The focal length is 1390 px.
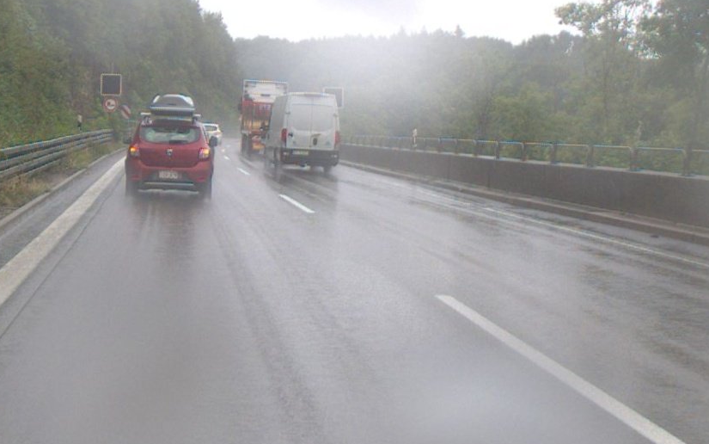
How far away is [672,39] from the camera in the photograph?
3500cm

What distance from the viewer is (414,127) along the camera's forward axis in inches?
1824

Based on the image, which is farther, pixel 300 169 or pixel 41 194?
pixel 300 169

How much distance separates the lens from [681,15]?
35.3 m

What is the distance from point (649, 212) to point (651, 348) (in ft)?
47.1

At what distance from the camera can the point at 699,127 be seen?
1487 inches

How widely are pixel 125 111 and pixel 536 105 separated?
3273 cm

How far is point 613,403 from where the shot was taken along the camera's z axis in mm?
8049

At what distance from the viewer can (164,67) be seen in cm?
7391

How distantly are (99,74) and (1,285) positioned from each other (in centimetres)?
6224

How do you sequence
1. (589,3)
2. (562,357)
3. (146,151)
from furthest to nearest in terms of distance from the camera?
(589,3) → (146,151) → (562,357)

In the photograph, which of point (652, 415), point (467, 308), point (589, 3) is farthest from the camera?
point (589, 3)

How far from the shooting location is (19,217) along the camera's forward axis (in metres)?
19.4

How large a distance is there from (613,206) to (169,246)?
8.24 meters

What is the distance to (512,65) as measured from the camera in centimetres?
7092

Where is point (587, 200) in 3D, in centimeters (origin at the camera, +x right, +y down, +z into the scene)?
(442, -40, 2698)

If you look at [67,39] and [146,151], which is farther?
[67,39]

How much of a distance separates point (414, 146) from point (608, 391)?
1527 inches

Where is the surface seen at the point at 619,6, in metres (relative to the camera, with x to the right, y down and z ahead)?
(10.80, -8.40, 57.44)

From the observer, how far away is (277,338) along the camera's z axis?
390 inches

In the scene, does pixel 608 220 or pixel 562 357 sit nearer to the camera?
pixel 562 357

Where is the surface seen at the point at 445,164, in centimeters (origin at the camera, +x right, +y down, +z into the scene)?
(261, -158, 4020)

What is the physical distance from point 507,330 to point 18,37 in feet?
110
